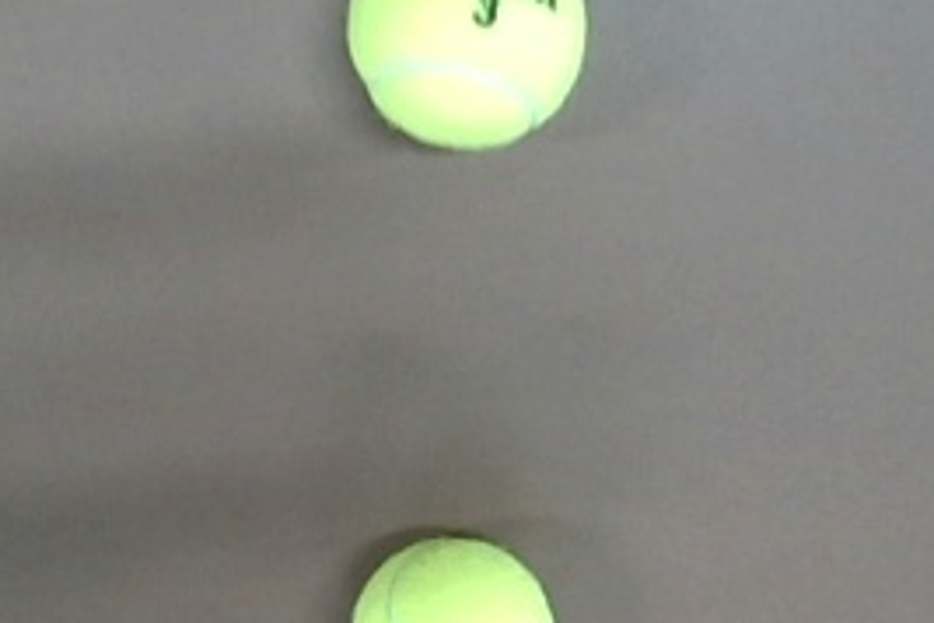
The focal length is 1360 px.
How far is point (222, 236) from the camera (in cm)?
43.4
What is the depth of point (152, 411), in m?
0.449
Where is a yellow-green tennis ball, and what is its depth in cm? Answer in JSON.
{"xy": [467, 26], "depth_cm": 36.0}
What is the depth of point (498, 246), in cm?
43.8
